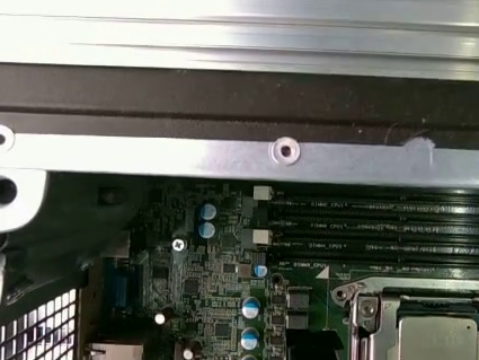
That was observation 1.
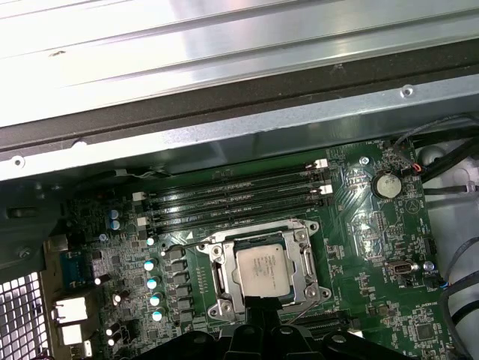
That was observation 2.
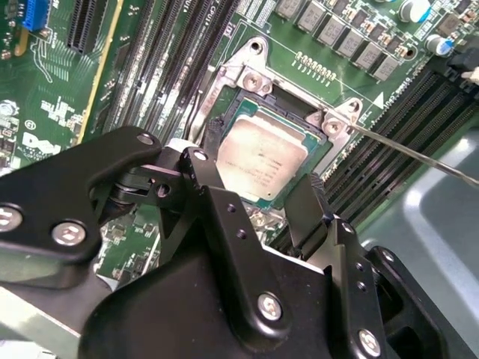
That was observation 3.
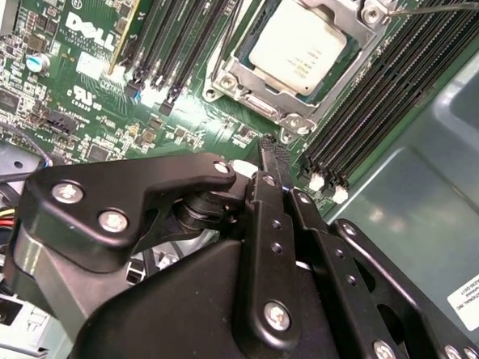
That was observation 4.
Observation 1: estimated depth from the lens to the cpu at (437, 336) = 21.0 cm
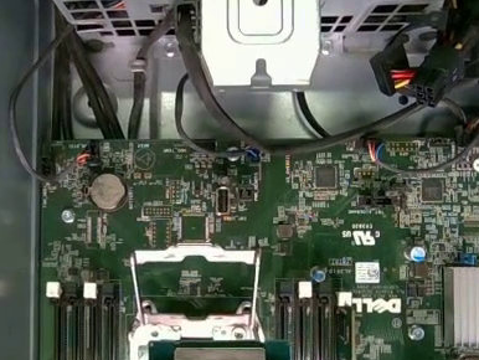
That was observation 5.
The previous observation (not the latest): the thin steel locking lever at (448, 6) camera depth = 12.9 cm
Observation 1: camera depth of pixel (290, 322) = 21.7 cm
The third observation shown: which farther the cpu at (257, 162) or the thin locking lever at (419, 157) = the cpu
